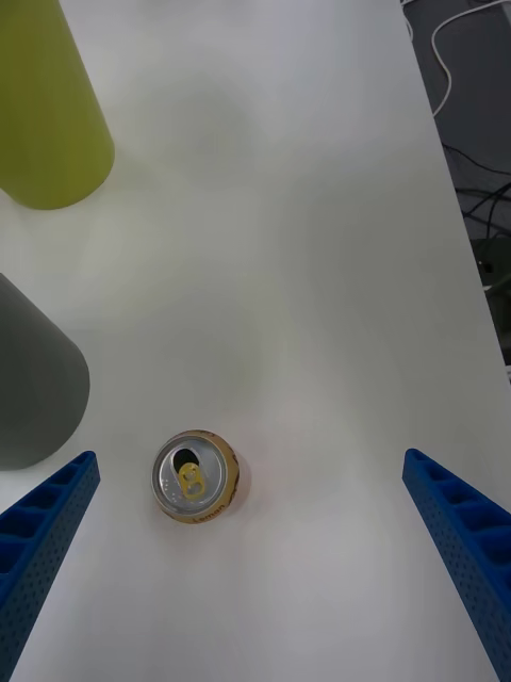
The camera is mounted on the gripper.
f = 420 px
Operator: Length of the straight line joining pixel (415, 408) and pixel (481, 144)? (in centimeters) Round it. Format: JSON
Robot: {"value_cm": 146}
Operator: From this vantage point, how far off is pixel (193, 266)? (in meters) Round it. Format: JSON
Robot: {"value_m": 0.50}
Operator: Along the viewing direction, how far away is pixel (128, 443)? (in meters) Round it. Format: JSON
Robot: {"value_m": 0.43}
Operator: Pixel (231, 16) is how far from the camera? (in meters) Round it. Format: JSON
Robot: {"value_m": 0.65}
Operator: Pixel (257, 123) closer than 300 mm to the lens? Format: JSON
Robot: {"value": false}
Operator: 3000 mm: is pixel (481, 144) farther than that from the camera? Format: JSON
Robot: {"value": false}
